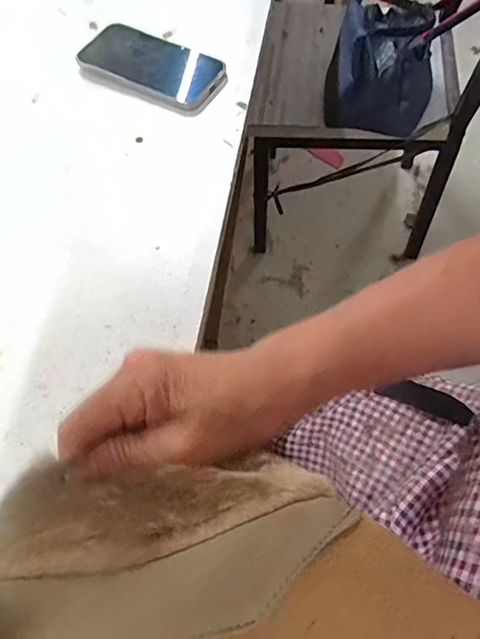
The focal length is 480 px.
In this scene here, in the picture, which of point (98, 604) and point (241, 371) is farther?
point (241, 371)

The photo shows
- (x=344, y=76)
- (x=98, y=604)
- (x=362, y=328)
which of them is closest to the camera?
(x=98, y=604)

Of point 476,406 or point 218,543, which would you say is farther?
point 476,406

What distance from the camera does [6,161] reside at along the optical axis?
1.581 ft

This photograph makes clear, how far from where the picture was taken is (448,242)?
127.1cm

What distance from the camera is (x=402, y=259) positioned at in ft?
3.938

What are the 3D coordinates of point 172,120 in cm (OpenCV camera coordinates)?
(-6.9, -20.4, 49.3)

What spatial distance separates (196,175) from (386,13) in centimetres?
63.5

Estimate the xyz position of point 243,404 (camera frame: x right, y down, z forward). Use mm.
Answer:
(2, 42, 239)

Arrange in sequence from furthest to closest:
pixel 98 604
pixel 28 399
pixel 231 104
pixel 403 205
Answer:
pixel 403 205 → pixel 231 104 → pixel 28 399 → pixel 98 604

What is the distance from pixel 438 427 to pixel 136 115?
436 mm

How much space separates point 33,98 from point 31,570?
51.6 centimetres

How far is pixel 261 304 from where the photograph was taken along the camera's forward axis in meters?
1.159

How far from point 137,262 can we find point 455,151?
0.727 m

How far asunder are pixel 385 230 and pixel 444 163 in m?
0.333

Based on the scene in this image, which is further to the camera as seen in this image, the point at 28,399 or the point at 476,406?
the point at 476,406

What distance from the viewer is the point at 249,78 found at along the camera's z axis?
1.665ft

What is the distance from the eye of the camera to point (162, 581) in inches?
5.49

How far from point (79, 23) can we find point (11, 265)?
33.0 centimetres

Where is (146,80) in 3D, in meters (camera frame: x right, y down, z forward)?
(-0.100, -0.255, 0.514)

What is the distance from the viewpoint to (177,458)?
0.219 metres

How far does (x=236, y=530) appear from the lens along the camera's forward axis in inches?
6.00

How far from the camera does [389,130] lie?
0.830m
